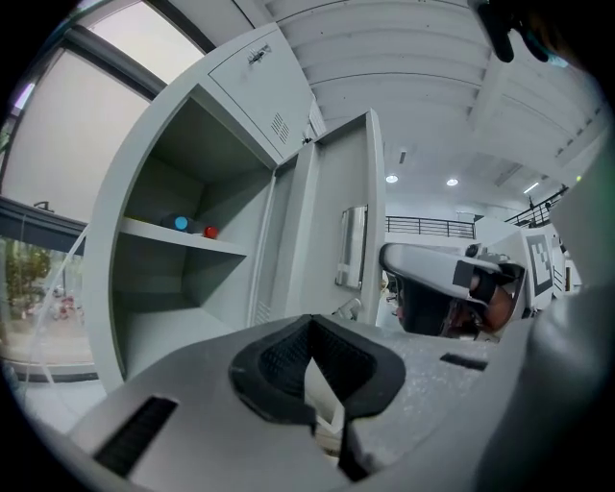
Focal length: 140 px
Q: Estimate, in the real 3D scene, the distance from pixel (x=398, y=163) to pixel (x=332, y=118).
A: Approx. 4175 millimeters
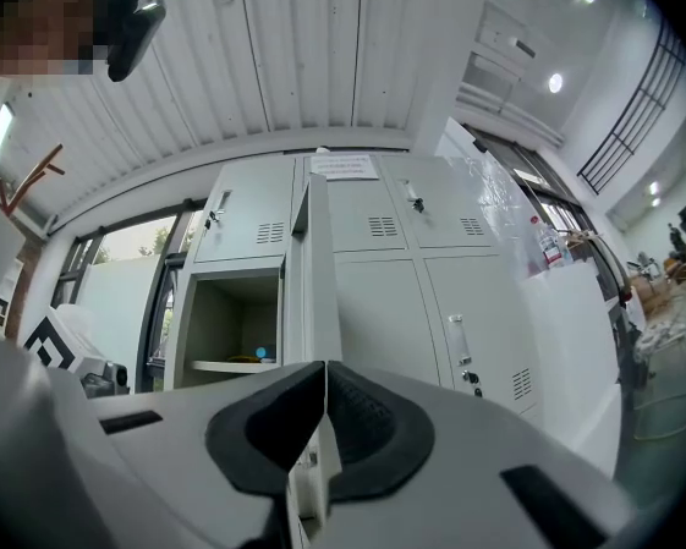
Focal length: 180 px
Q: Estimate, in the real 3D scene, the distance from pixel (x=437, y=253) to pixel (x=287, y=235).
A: Approx. 379 millimeters
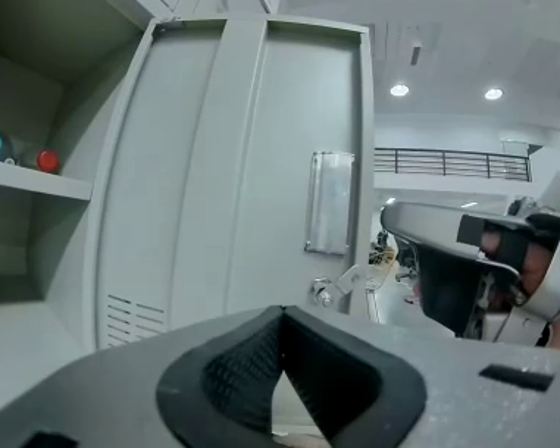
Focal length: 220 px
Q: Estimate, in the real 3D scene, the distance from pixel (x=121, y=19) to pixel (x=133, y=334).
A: Approx. 385 millimeters
